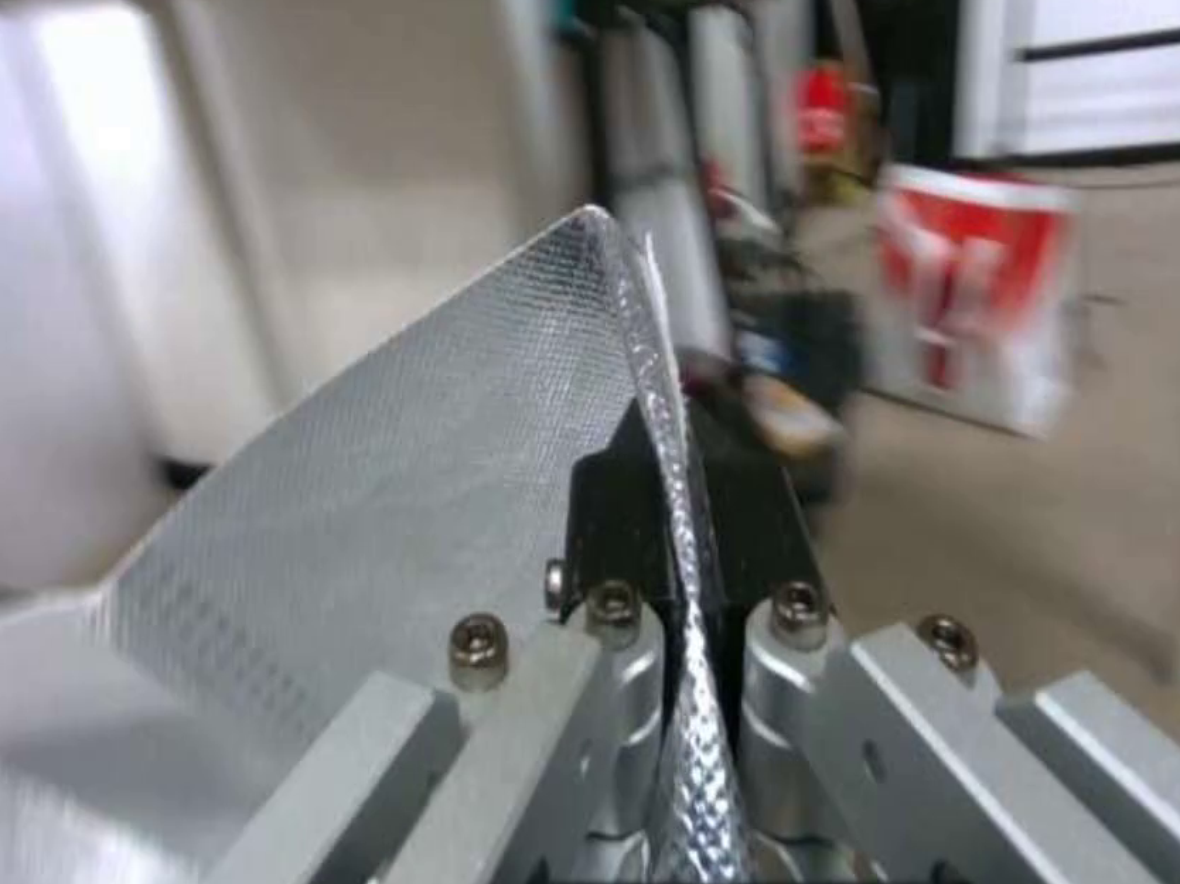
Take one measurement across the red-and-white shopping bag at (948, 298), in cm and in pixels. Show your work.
Actual size ≈ 31.6 cm
Edge pixels: (872, 290), (1066, 311)
Size in the image = √((1066 − 872)² + (311 − 290)²) = 195 px
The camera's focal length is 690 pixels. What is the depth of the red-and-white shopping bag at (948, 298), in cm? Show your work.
Distance from the camera = focal length × actual size / size in the image = 690 × 31.6 / 195 = 111.8 cm
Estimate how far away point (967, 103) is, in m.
2.461
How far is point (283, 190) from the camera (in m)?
1.108
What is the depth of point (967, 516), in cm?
103.6
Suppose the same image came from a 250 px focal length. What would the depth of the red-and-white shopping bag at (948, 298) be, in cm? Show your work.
Distance from the camera = focal length × actual size / size in the image = 250 × 31.6 / 195 = 40.5 cm
